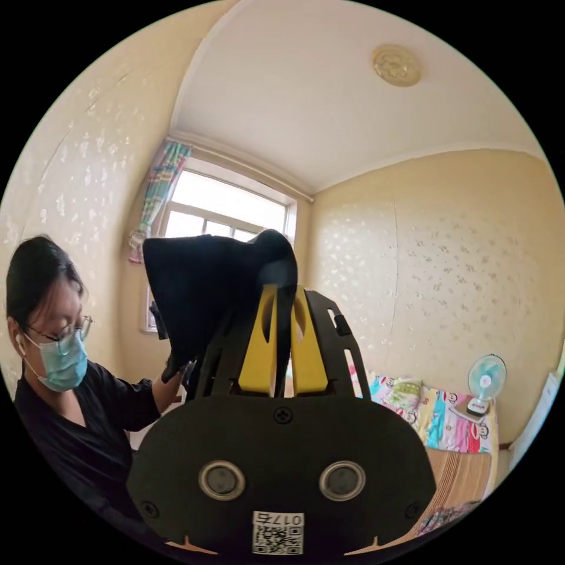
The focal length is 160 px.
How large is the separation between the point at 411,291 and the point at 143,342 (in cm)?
270.1

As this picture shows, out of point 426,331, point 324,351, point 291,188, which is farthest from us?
point 291,188

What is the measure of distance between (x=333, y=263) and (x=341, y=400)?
2.224m

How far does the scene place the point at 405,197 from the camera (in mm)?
1369

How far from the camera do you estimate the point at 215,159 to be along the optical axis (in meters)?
1.550

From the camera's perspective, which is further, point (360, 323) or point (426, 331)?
point (360, 323)

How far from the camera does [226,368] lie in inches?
2.51

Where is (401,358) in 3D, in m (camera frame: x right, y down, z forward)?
(1.187, 0.695, 1.307)

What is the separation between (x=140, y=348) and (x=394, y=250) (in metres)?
2.813

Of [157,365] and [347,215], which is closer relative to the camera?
[157,365]

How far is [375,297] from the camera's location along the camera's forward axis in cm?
164.0

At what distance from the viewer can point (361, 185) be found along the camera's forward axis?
6.000 feet

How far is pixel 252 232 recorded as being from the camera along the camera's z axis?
86.29 inches

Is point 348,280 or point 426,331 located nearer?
point 426,331

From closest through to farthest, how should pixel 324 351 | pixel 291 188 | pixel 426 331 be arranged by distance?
pixel 324 351 → pixel 426 331 → pixel 291 188

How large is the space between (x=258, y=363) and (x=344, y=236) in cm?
225.2

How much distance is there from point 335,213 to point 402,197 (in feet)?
3.166

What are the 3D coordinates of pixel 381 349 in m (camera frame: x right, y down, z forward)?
(1.040, 0.643, 1.496)

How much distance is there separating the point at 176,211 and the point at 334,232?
2.055 m

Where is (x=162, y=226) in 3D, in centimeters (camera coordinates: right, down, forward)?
(-134.6, -69.7, 147.1)

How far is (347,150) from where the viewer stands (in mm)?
1481

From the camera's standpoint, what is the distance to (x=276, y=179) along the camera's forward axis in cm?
207.2

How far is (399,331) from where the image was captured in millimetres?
1379
